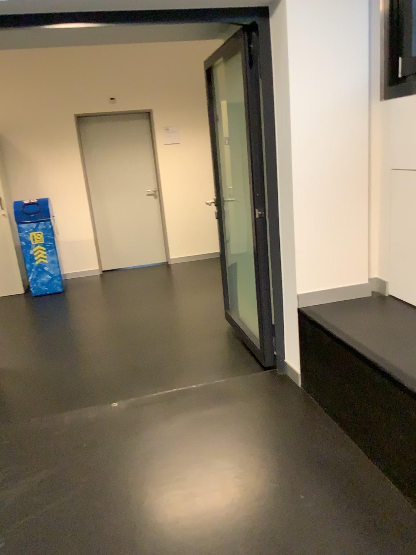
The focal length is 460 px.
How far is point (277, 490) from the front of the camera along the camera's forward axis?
189 cm

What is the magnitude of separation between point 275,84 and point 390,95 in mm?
624

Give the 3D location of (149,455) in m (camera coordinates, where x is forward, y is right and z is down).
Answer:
(2.18, -0.27, 0.87)

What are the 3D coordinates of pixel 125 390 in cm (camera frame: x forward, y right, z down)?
(287, -51, 74)

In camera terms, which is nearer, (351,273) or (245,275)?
(351,273)

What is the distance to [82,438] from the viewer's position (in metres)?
2.37

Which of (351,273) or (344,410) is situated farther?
(351,273)

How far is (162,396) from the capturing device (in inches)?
107

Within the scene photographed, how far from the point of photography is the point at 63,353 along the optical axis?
11.7 feet

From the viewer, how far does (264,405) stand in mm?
2520

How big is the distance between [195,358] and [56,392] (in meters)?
0.95

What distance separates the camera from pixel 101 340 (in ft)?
12.4

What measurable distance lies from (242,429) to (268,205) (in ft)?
4.03

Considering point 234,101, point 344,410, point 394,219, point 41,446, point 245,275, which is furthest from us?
point 245,275

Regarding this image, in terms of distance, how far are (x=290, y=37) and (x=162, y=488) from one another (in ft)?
7.06

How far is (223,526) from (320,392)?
92cm

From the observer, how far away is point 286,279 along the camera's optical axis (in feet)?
8.61

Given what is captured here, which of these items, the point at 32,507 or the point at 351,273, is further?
the point at 351,273

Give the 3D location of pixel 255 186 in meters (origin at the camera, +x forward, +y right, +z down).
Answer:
(2.70, 0.29, -0.50)

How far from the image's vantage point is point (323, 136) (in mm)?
2363

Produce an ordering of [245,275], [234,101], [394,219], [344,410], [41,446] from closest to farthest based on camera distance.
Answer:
[344,410]
[41,446]
[394,219]
[234,101]
[245,275]

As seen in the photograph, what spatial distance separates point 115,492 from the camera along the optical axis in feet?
6.44

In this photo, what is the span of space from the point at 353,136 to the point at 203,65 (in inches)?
58.1
